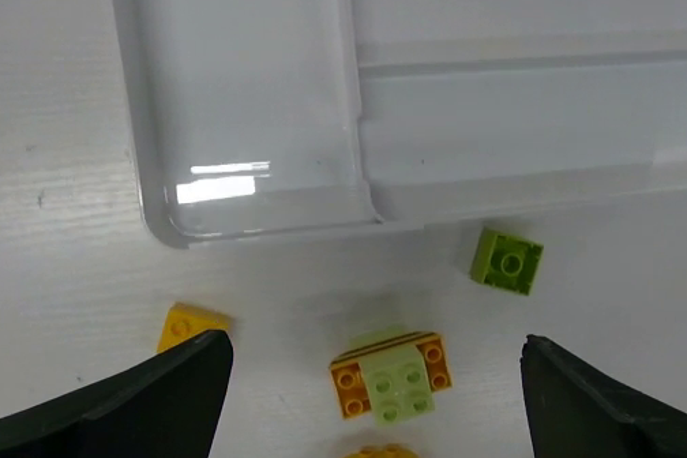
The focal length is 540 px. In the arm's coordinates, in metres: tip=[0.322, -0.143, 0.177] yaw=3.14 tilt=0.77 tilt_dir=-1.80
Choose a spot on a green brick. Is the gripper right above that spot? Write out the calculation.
Green brick: pixel (507, 259)
Spot straight below the gripper: (321, 276)
Gap right in the image ≈ 0.108 m
Gap up in the image ≈ 0.009 m
Image right, in the arm's axes = (cos(yaw), sin(yaw)) = (cos(3.14), sin(3.14)) = (-1.000, 0.002)
Image up, in the arm's axes = (-sin(yaw), cos(yaw)) = (-0.002, -1.000)
Move = gap right × image right + gap up × image up = 0.108 × (-1.000, 0.002) + 0.009 × (-0.002, -1.000) = (-0.108, -0.009) m
Target = tip + move = (0.322, -0.143) + (-0.108, -0.009) = (0.214, -0.152) m
Distance to move = √((-0.108)² + (-0.009)²) = 0.108 m
Lined up (within 0.02 m)? 0.108 ≥ 0.02, so no
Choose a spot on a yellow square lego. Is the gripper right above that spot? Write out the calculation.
Yellow square lego: pixel (187, 321)
Spot straight below the gripper: (321, 276)
Gap right in the image ≈ -0.072 m
Gap up in the image ≈ -0.021 m
Image right, in the arm's axes = (cos(yaw), sin(yaw)) = (cos(3.14), sin(3.14)) = (-1.000, 0.002)
Image up, in the arm's axes = (-sin(yaw), cos(yaw)) = (-0.002, -1.000)
Move = gap right × image right + gap up × image up = -0.072 × (-1.000, 0.002) + (-0.021) × (-0.002, -1.000) = (0.072, 0.021) m
Target = tip + move = (0.322, -0.143) + (0.072, 0.021) = (0.394, -0.122) m
Distance to move = √(0.072² + 0.021²) = 0.075 m
Lined up (within 0.02 m)? 0.075 ≥ 0.02, so no
